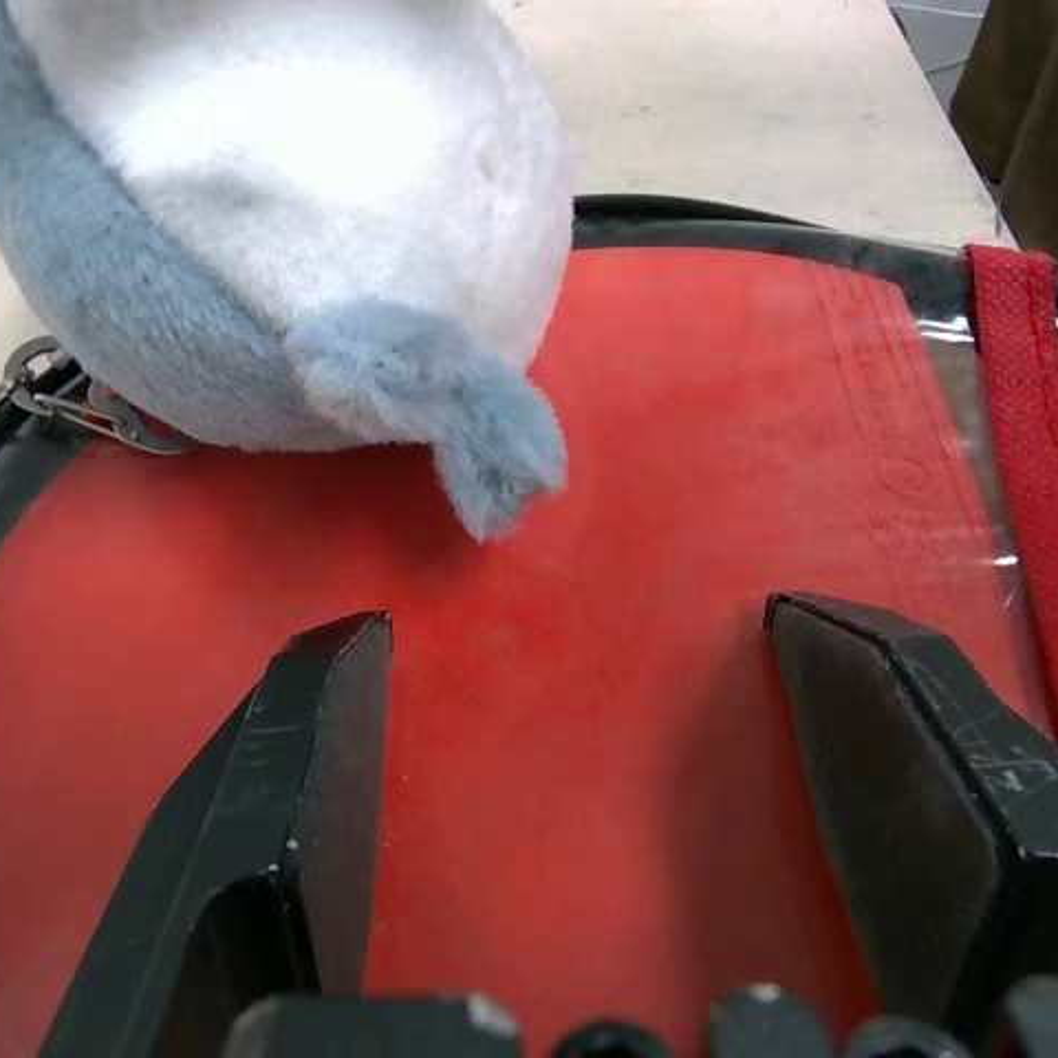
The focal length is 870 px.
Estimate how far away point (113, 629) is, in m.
0.118
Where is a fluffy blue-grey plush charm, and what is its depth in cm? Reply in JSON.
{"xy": [285, 214], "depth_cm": 8.7}
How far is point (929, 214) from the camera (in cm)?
16.5
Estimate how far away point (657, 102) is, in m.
0.197
